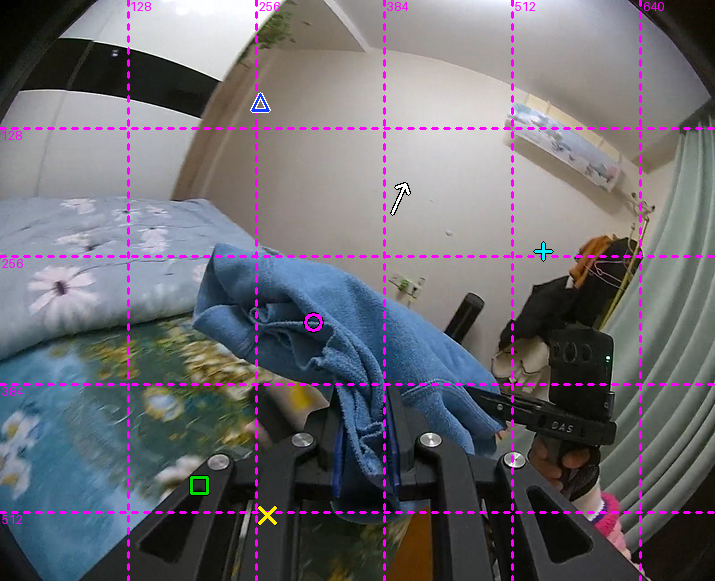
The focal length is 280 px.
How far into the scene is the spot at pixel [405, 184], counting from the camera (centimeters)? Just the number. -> 188.2
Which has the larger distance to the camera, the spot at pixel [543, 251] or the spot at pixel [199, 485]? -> spot at pixel [543, 251]
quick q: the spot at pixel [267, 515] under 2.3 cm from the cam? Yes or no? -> No.
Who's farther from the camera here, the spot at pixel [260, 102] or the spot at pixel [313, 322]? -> spot at pixel [260, 102]
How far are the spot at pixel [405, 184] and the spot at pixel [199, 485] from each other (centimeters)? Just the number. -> 212.9
